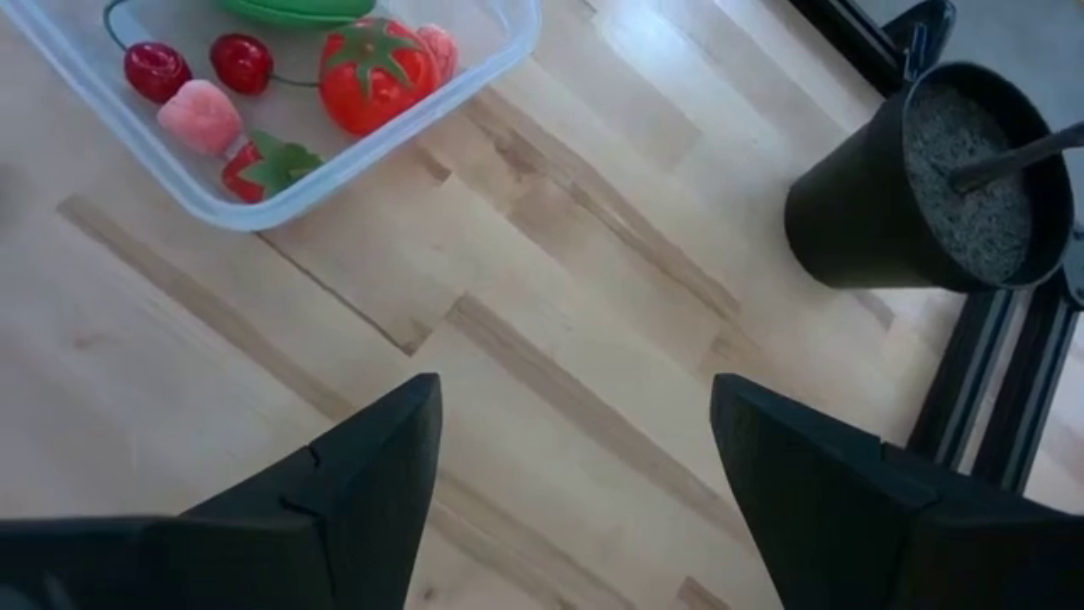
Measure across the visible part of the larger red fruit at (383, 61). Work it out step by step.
Real size ≈ 4.9 cm
Opposite edges: (324, 101), (417, 39)
Apparent size = √((417 - 324)² + (101 - 39)²) = 112 px
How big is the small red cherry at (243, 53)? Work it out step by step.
Real size ≈ 2.5 cm
Opposite edges: (232, 88), (250, 35)
Apparent size = √((250 - 232)² + (88 - 35)²) = 56 px
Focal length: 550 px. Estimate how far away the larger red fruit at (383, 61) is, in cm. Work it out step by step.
Depth = focal length × real size / apparent size = 550 × 4.9 / 112 = 24.1 cm
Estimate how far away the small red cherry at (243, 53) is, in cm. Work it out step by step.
Depth = focal length × real size / apparent size = 550 × 2.5 / 56 = 24.6 cm
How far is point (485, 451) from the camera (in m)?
0.267
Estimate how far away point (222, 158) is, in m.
0.250
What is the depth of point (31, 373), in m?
0.217
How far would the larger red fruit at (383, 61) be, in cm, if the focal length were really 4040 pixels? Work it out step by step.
Depth = focal length × real size / apparent size = 4040 × 4.9 / 112 = 176.8 cm
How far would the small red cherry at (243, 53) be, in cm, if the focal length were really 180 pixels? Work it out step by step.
Depth = focal length × real size / apparent size = 180 × 2.5 / 56 = 8.0 cm
